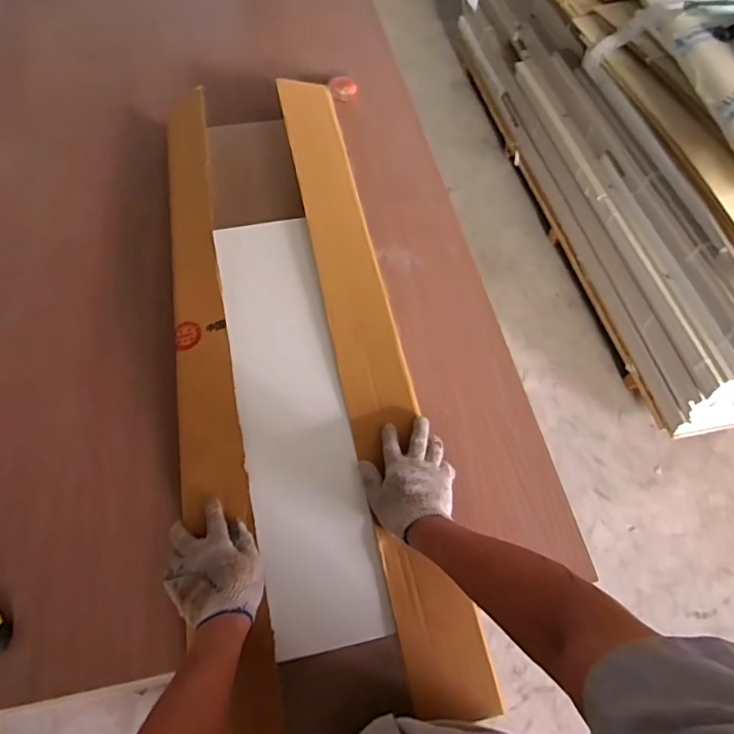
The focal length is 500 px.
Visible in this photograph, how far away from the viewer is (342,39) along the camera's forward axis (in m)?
1.701

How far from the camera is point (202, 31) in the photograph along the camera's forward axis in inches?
83.57

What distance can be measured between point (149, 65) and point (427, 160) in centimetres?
95.1

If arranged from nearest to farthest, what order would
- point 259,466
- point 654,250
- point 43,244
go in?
point 259,466 → point 43,244 → point 654,250

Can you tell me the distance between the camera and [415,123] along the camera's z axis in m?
1.314

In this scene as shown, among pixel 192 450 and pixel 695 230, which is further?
pixel 695 230

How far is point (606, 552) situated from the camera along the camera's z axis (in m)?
1.601

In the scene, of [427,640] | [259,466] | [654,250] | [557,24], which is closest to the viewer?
[427,640]

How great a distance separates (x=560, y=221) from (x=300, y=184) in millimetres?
1587

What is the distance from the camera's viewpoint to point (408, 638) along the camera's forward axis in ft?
2.093

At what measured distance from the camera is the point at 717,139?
1383 millimetres

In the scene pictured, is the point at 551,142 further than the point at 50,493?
Yes

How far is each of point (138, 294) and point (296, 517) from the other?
1.885 feet

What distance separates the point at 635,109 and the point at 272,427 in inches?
68.77

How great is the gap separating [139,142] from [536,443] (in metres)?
1.215

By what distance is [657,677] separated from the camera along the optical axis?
33.3 centimetres

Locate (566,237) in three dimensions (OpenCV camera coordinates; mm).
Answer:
(883, -575, 2203)

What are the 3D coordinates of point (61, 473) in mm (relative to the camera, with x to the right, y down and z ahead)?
(-508, 178, 829)

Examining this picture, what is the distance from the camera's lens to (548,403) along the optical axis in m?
1.922

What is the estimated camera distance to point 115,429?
34.36 inches

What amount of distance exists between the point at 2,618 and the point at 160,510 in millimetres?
247

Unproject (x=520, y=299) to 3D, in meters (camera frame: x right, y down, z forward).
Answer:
(0.658, -0.289, 2.130)
